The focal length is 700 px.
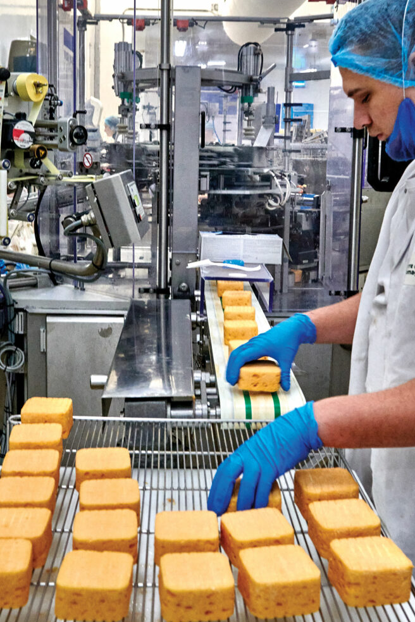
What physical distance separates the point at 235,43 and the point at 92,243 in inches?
50.8

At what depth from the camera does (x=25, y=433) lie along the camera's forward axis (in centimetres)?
125

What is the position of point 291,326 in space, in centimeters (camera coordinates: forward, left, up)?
(170, -20, -3)

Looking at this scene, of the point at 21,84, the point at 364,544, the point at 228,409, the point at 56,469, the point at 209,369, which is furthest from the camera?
the point at 21,84

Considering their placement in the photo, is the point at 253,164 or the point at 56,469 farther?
the point at 253,164

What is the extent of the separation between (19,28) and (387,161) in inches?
127

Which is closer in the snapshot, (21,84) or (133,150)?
(21,84)

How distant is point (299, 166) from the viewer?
356cm

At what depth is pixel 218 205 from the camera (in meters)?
3.42

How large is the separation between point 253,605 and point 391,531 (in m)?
0.54

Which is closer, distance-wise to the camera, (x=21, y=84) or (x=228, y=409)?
(x=228, y=409)

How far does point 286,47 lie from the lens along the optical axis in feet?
12.1

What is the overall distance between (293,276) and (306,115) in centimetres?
84

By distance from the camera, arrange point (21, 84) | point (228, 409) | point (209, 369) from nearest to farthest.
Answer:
1. point (228, 409)
2. point (209, 369)
3. point (21, 84)

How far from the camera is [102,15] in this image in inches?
151

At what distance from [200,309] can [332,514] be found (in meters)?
1.78

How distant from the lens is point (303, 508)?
1121 mm

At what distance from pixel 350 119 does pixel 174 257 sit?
1179mm

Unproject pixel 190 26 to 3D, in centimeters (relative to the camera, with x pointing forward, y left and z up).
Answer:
(342, 8, 144)

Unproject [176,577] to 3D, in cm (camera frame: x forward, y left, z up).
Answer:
(89, 4, -32)

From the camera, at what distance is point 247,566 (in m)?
0.91

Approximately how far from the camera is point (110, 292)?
3334 mm

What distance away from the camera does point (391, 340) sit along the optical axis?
4.42 feet
